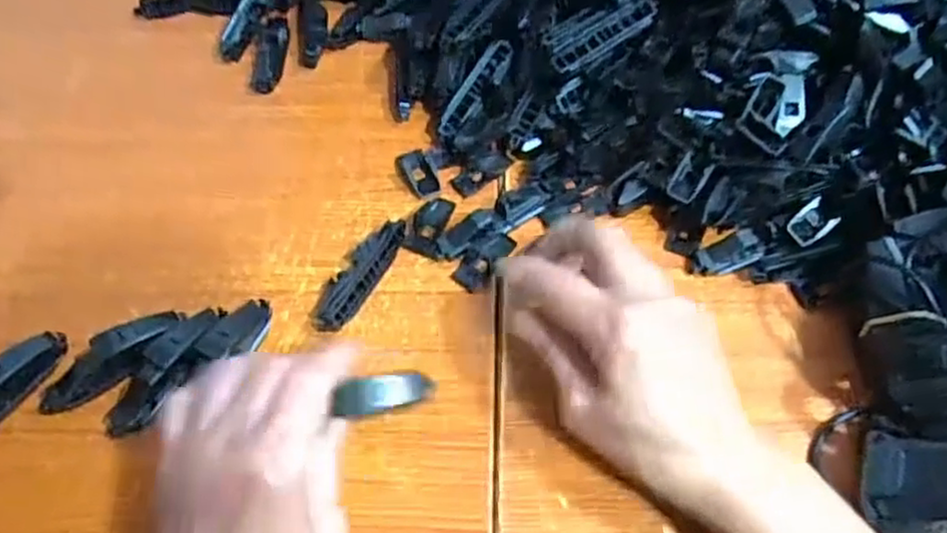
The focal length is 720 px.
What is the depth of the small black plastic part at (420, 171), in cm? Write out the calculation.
Endpoints: (407, 152), (429, 196)
Real span ~ 3.2 cm
Apparent span = sqrt((429 - 407)**2 + (196 - 152)**2) = 49 px
Depth = focal length * real span / apparent span = 720 * 3.2 / 49 = 47.0 cm
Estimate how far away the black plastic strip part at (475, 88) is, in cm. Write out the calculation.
Endpoints: (507, 40), (443, 136)
Real span ~ 7.6 cm
Apparent span = sqrt((507 - 443)**2 + (136 - 40)**2) = 115 px
Depth = focal length * real span / apparent span = 720 * 7.6 / 115 = 47.6 cm
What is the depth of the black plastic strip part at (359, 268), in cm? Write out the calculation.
Endpoints: (400, 219), (320, 331)
Real span ~ 8.0 cm
Apparent span = sqrt((400 - 320)**2 + (331 - 219)**2) = 138 px
Depth = focal length * real span / apparent span = 720 * 8.0 / 138 = 41.7 cm
